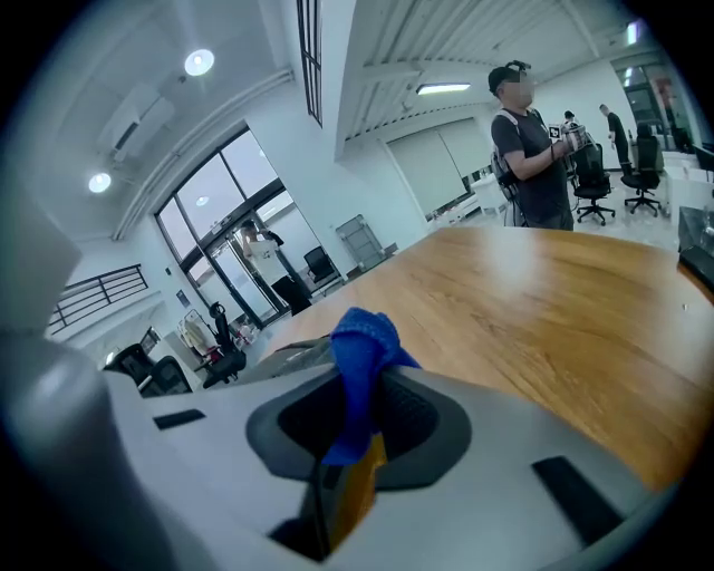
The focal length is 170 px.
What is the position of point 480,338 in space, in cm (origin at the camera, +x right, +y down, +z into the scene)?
(19.2, 9.3, 22.4)

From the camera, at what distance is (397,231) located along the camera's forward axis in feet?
12.095

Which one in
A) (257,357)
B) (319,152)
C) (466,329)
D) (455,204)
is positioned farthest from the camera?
(455,204)

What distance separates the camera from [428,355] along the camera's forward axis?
0.256 m

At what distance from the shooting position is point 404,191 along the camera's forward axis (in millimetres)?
3517

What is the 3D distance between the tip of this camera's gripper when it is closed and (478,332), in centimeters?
24.2

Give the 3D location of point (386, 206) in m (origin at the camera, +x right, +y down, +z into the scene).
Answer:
(0.624, -1.620, 3.540)

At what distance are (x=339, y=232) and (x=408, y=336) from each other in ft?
11.179

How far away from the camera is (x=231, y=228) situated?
340.6 cm

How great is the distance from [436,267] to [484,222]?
3.742 metres

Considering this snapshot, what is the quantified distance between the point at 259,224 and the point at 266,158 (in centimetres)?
159.3

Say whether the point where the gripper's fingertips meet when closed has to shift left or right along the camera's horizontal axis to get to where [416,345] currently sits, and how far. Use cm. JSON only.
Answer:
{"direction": "right", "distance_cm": 11.4}

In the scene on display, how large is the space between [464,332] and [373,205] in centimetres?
367.5

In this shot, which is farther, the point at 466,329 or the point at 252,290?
the point at 252,290

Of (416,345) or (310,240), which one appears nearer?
(416,345)

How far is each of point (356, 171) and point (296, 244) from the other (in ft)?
7.045

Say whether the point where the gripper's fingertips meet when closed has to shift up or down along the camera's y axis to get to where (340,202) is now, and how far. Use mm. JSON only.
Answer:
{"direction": "up", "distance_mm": 1718}

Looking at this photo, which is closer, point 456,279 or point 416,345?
point 416,345

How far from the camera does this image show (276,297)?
397.9 centimetres

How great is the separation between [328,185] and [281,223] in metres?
1.385

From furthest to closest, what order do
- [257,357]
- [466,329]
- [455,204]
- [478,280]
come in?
[455,204], [257,357], [478,280], [466,329]

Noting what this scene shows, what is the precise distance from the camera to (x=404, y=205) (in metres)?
3.590

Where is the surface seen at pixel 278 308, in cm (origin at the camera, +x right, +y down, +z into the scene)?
(-205.1, 73.3, 404.7)

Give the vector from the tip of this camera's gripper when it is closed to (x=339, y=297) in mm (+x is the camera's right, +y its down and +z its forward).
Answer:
(-74, 23, 619)

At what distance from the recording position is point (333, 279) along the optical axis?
159.05 inches

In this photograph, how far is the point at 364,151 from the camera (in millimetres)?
3193

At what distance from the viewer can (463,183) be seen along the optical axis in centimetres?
374.1
